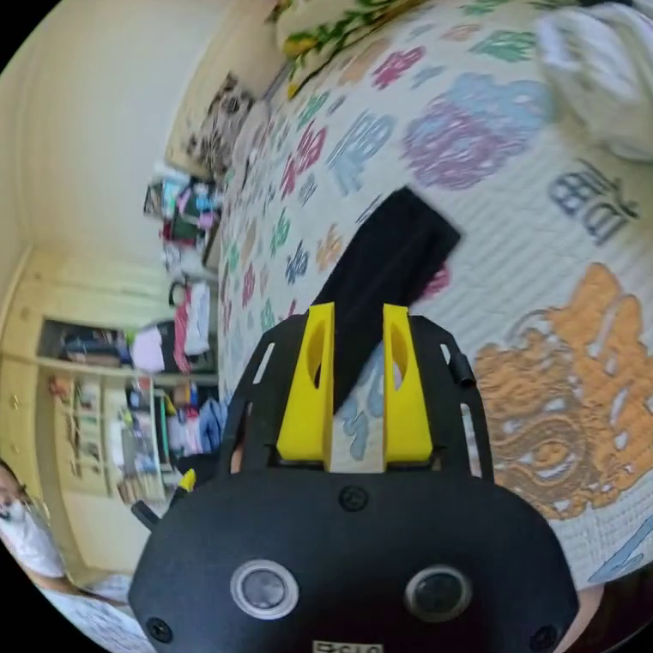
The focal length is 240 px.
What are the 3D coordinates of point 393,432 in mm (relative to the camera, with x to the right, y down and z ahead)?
(19, 31, 64)

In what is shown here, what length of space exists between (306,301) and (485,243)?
24.5 cm

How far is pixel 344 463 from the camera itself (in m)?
0.255

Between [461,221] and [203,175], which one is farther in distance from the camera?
[203,175]

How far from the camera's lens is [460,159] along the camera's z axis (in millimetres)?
156

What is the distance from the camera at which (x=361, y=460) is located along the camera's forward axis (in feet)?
0.764

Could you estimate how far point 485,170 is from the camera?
0.138 m

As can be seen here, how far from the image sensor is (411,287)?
0.195 m

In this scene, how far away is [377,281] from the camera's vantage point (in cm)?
21.9

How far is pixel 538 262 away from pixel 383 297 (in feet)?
0.437

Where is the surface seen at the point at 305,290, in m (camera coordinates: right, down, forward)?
(-0.030, -0.051, 0.345)

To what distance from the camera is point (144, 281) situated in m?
2.003

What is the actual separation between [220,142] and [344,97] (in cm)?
110.5

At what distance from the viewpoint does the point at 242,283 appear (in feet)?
2.196

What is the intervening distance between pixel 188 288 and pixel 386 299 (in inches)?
64.82

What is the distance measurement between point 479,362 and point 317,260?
248 mm

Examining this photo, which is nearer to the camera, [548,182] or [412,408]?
[412,408]

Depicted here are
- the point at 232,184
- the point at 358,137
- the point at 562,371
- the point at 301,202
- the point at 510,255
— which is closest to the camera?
the point at 562,371

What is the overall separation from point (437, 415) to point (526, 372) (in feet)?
0.337

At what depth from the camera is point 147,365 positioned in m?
1.444

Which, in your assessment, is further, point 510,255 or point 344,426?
point 344,426

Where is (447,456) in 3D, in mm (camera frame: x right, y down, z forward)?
(32, 36, 56)

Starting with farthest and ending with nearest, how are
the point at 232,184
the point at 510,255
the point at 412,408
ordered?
the point at 232,184 → the point at 510,255 → the point at 412,408
